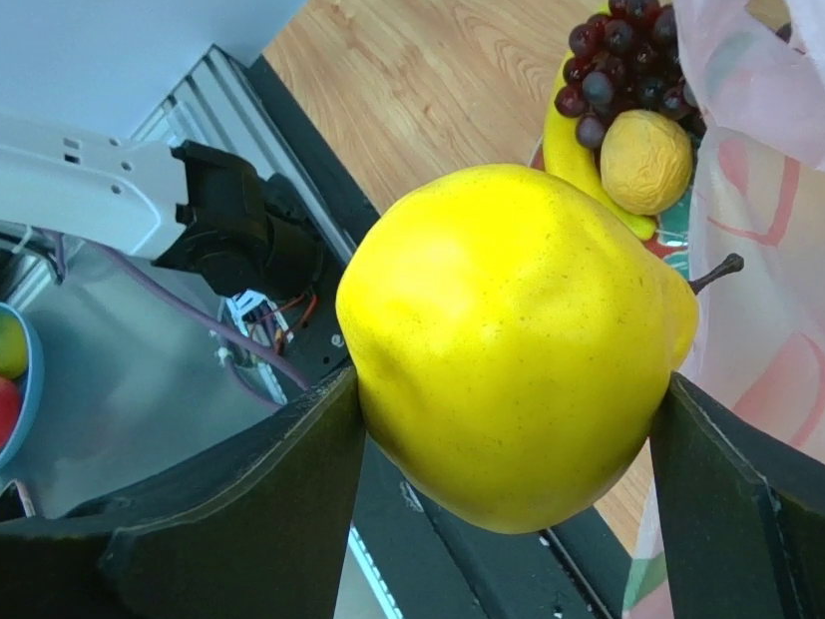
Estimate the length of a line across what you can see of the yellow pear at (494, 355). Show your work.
Actual size ≈ 6.4 cm
Edges: (410, 482), (598, 200)
Size in the image = √((598 - 410)² + (482 - 200)²) = 339 px
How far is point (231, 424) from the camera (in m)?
0.552
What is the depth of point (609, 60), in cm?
38.8
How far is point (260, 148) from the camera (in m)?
0.621
